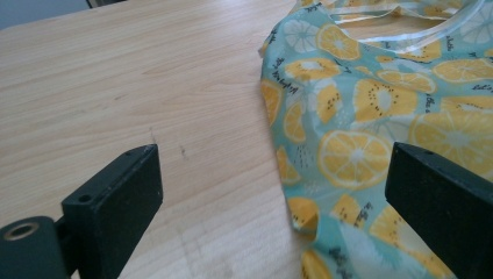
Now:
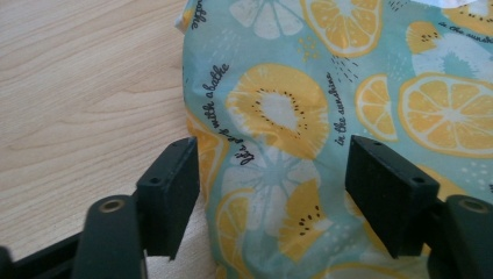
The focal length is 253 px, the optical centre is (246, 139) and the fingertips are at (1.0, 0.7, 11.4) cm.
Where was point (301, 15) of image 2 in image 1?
[315, 46]
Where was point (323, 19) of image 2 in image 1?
[327, 48]
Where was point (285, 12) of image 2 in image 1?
[307, 43]
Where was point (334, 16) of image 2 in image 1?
[333, 48]
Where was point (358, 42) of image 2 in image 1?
[348, 56]
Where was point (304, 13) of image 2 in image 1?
[316, 45]
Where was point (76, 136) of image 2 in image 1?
[197, 100]
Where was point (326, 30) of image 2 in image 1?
[330, 51]
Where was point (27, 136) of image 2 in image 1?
[172, 99]
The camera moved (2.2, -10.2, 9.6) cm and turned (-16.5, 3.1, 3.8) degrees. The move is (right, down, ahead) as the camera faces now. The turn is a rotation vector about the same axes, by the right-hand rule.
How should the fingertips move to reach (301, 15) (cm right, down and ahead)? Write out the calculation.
Match in image 1: (315, 46)
Lens distortion: small
With the camera's turn undone = (315, 46) rotated by (16.5, -3.1, -3.8) degrees = (301, -52)
Shift in y = -52 - 15 = -67 px
Pixels from centre = -52 - 139 = -191 px
Depth = (focal length · move down - pixels from centre · move ahead) / shift = (253 · (-10.2) - (-191) · 9.6) / (-67) = (-2580.6 - (-1833.6)) / (-67) = -747 / (-67) = 11.1 cm
Right of the camera = (x - centre x) · depth / focal length = (301 - 246) · 11.1 / 253 = 2.4 cm
Down from the camera = (y - centre y) · depth / focal length = (15 - 139) · 11.1 / 253 = -5.4 cm
Offset = (right, down, depth) - fingertips = (2.4, -5.4, 11.1) - (1.0, 0.7, 11.4) = (1.4, -6.1, -0.3) cm
Would closing now pinch that exact spot? no
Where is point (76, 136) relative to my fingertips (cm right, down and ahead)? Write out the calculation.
Match in image 1: (197, 100)
Lens distortion: small
With the camera's turn undone = (197, 100) rotated by (16.5, -3.1, -3.8) degrees = (172, 23)
Shift in y = 23 - 136 = -113 px
Pixels from centre = 23 - 139 = -116 px
Depth = (focal length · move down - pixels from centre · move ahead) / shift = (253 · (-10.2) - (-116) · 9.6) / (-113) = (-2580.6 - (-1113.6)) / (-113) = -1467 / (-113) = 13.0 cm
Right of the camera = (x - centre x) · depth / focal length = (76 - 246) · 13.0 / 253 = -8.7 cm
Down from the camera = (y - centre y) · depth / focal length = (136 - 139) · 13.0 / 253 = -0.2 cm
Offset = (right, down, depth) - fingertips = (-8.7, -0.2, 13.0) - (1.0, 0.7, 11.4) = (-9.7, -0.9, 1.6) cm
Would closing now pinch that exact spot? no
